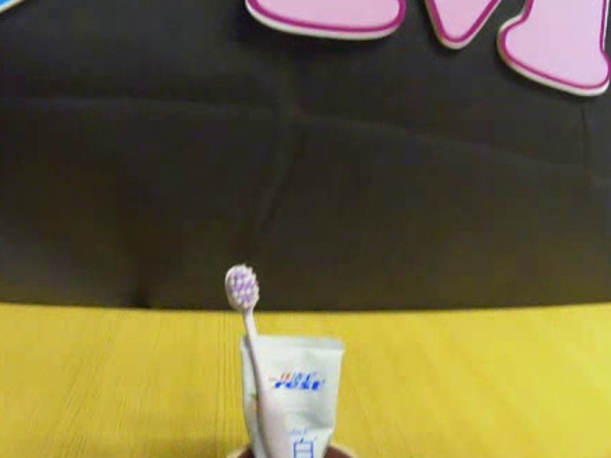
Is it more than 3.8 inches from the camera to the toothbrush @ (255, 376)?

Yes

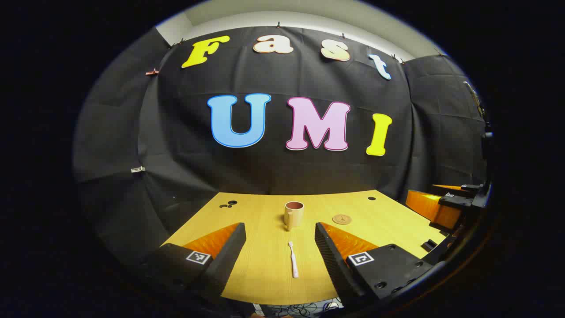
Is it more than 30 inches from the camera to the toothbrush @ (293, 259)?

No

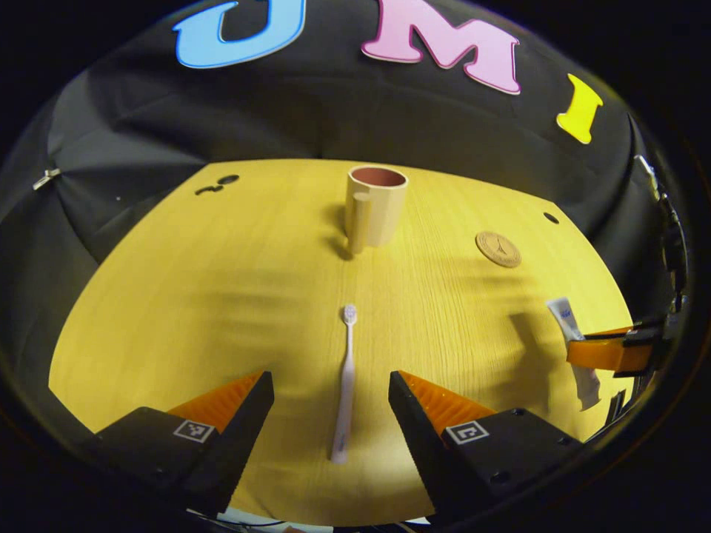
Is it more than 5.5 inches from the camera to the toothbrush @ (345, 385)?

Yes

